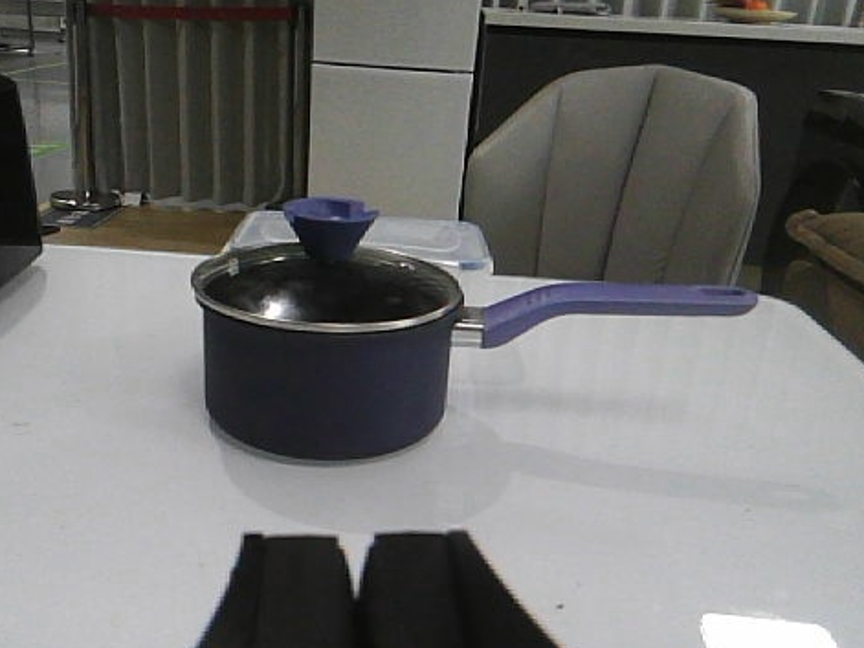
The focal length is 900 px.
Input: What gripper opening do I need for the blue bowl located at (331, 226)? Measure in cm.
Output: 4.6 centimetres
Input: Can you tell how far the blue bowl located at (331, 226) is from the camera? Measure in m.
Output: 0.549 metres
